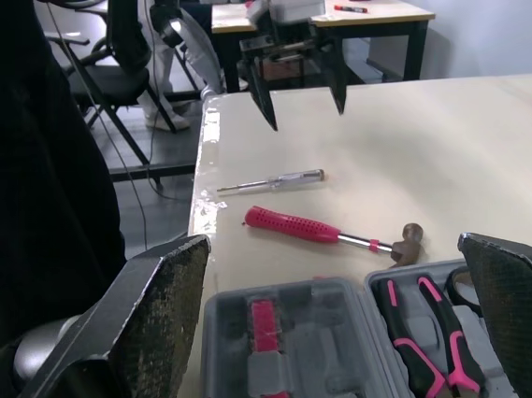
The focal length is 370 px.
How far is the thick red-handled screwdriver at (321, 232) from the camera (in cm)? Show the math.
Physical size ~ 15.2 cm
Endpoints: (246, 214), (391, 250)
Size in the image = sqrt((391 - 246)**2 + (250 - 214)**2) = 149 px
Depth = focal length * physical size / size in the image = 370 * 15.2 / 149 = 37.7 cm
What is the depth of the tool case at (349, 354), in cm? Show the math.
Physical size ~ 16.7 cm
Endpoints: (202, 354), (444, 354)
Size in the image = 444 - 202 = 242 px
Depth = focal length * physical size / size in the image = 370 * 16.7 / 242 = 25.5 cm
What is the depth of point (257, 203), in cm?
42.1
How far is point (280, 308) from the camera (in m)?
0.288
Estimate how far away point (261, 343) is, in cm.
25.9
